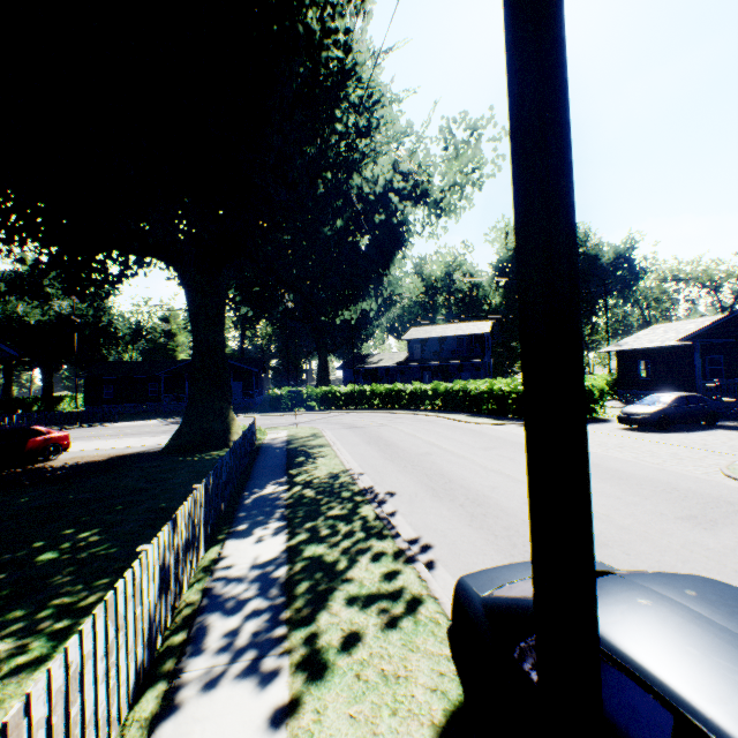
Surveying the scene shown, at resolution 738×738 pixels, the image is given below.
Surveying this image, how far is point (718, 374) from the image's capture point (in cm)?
3328

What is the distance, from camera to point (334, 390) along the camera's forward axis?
36.8 meters

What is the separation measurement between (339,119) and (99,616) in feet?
48.5

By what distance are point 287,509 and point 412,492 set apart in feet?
10.7

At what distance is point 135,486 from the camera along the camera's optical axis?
11.6 meters

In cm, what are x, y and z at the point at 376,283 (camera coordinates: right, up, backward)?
(38, 435, -1870)

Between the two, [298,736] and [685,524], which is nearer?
[298,736]

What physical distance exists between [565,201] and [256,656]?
5.02 meters

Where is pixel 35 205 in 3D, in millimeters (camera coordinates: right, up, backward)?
(-9337, 4564, -10320)

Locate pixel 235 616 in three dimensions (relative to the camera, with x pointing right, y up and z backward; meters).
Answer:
(-1.72, -3.19, -4.75)

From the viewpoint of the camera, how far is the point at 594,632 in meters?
1.28

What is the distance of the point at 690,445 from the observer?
13.9 metres

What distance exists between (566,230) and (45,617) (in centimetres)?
746

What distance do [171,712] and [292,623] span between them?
145 cm

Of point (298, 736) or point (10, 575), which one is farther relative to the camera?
point (10, 575)

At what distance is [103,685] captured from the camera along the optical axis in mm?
3033

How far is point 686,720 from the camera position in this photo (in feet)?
5.23

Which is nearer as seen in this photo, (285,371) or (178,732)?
(178,732)

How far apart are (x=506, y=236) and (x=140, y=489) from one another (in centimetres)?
7785

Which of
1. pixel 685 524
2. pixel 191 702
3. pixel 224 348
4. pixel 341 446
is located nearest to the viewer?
pixel 191 702

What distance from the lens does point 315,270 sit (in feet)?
65.3

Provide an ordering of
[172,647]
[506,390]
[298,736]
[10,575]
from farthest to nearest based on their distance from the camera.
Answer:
[506,390] > [10,575] > [172,647] > [298,736]

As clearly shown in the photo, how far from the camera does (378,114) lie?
43.7 feet
